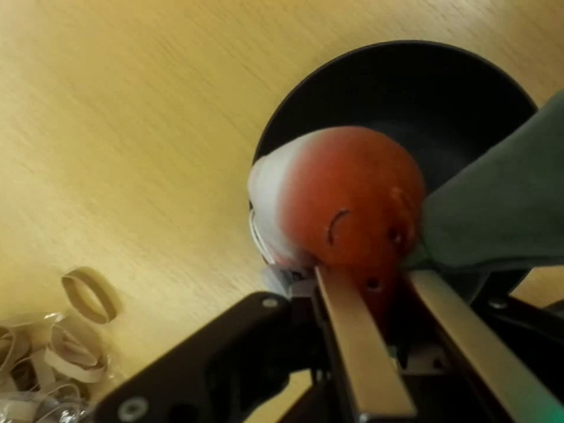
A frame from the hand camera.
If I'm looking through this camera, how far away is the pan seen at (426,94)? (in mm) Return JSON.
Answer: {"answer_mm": 276}
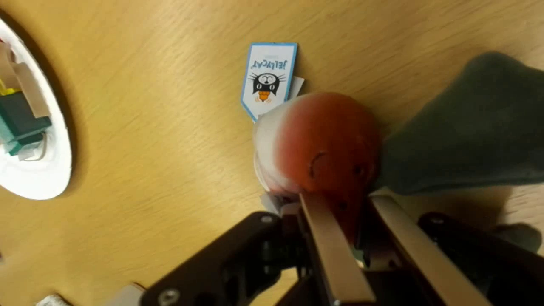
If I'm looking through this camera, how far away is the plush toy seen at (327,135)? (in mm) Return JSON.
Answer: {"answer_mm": 132}
